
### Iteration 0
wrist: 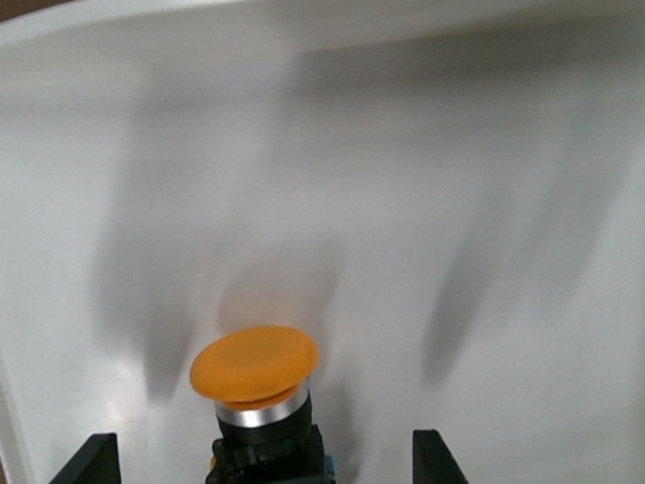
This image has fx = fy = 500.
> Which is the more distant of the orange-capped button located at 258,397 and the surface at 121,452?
surface at 121,452
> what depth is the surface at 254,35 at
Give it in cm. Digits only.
13.4
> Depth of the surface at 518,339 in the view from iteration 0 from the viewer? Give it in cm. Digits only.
17.1
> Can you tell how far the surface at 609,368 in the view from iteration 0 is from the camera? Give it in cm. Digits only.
17.7

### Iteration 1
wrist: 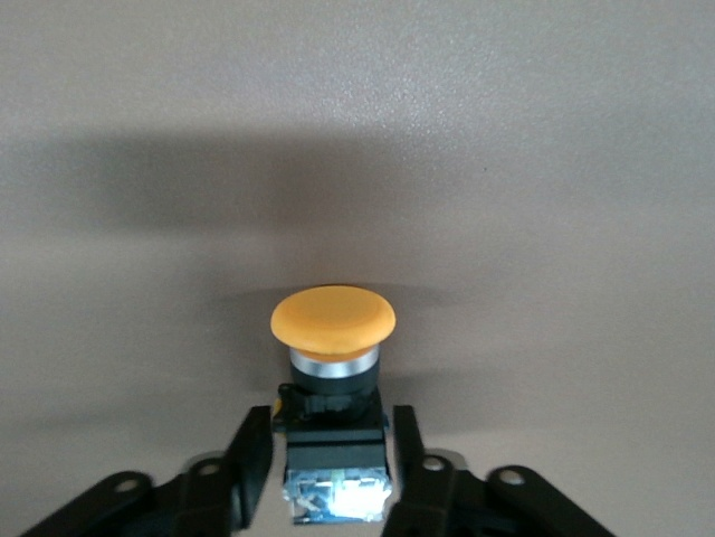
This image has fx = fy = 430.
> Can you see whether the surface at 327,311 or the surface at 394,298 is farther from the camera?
surface at 394,298
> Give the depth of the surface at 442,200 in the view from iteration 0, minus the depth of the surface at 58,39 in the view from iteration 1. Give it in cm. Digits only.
3.7
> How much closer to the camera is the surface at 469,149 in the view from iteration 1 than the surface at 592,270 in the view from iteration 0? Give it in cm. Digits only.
3.1
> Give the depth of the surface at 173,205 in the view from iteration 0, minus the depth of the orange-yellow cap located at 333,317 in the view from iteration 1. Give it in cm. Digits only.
2.5
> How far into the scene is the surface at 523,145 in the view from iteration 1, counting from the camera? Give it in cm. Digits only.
13.8
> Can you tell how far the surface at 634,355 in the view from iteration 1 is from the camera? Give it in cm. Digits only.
16.3
